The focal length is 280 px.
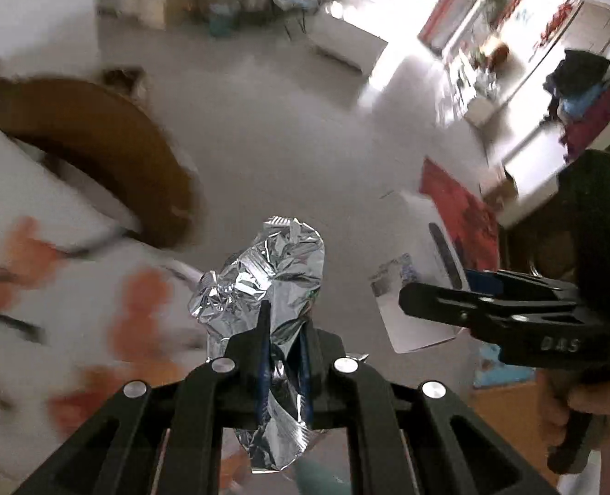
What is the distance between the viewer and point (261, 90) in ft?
5.47

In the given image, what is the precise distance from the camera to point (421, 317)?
0.15m

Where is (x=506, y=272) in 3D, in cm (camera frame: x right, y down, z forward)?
(15.6, 1.9, 17.7)

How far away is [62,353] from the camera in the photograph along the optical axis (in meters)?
0.20

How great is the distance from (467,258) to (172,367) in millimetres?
1746

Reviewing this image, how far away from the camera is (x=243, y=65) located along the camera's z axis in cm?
177.4

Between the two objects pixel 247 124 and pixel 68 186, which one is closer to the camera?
pixel 68 186

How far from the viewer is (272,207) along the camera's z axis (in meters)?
1.26

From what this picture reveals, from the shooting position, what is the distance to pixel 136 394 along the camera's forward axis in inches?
2.30

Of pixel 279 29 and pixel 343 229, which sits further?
pixel 279 29

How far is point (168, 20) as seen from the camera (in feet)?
5.71

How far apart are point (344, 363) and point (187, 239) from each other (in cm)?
26.5

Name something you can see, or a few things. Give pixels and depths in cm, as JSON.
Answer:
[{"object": "crumpled silver foil wrapper", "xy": [270, 275], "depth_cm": 12.6}, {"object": "red mat", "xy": [462, 207], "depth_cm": 178.5}, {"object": "brown chair", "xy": [109, 142], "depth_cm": 28.4}]

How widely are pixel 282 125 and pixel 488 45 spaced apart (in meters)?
3.39

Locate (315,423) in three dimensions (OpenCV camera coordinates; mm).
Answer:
(4, 49, 68)

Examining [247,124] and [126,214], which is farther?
[247,124]

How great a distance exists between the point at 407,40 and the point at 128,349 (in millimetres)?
5116

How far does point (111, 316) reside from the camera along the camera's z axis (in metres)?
0.24
